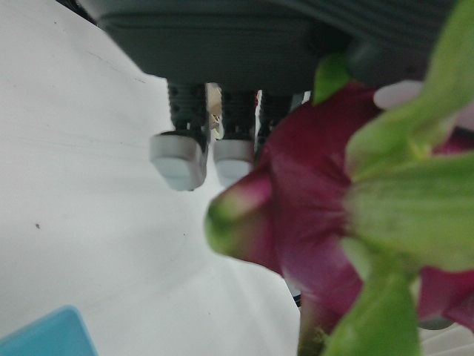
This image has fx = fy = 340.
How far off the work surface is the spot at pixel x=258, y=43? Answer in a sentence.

It's 367 mm up.

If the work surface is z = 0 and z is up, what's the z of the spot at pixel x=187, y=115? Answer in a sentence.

It's 329 mm up.

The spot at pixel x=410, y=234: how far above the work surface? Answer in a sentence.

Its height is 376 mm.

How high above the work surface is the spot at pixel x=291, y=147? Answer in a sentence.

Its height is 362 mm.

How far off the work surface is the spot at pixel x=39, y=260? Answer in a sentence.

It's 0 mm up.

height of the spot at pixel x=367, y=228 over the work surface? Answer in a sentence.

Its height is 369 mm.

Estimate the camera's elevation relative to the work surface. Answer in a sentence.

It's 369 mm up.

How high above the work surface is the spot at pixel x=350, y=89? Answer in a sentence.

It's 382 mm up.

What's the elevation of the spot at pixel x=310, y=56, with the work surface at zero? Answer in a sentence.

Its height is 377 mm.

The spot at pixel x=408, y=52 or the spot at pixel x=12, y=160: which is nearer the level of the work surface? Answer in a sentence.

It's the spot at pixel x=12, y=160.

